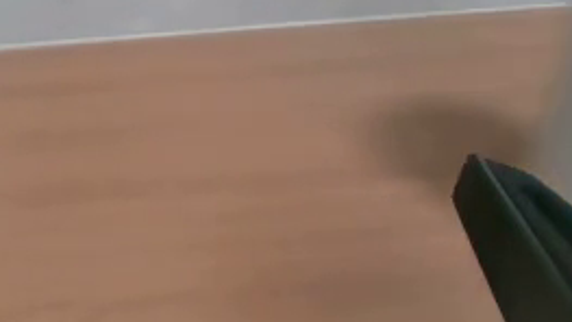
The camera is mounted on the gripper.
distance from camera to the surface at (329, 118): 29.4 in
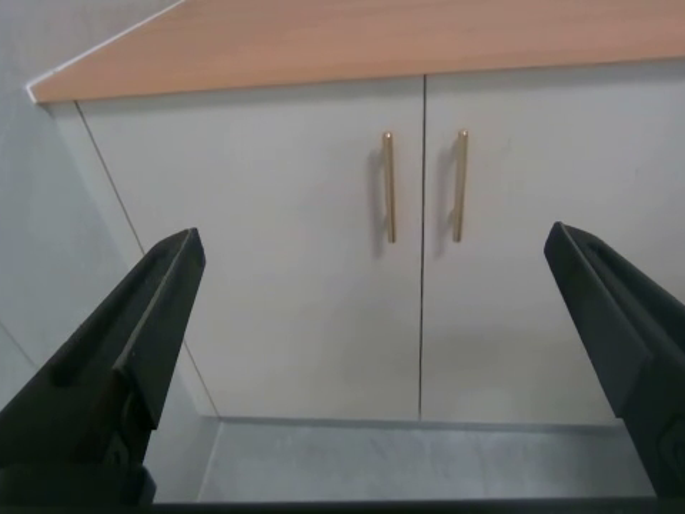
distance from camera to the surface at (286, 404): 36.1 in
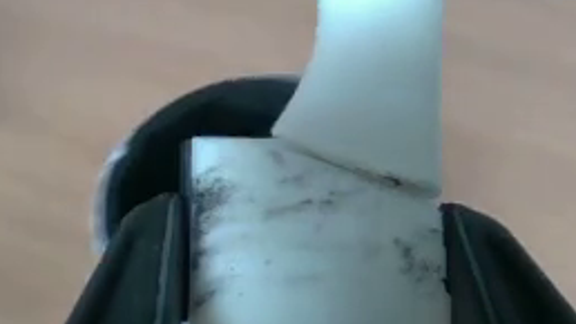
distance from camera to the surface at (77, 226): 22.6 in
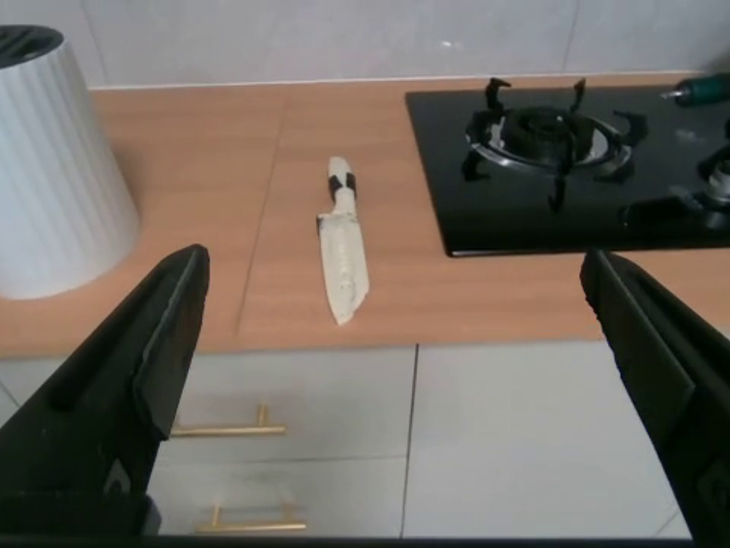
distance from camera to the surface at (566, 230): 19.8 in
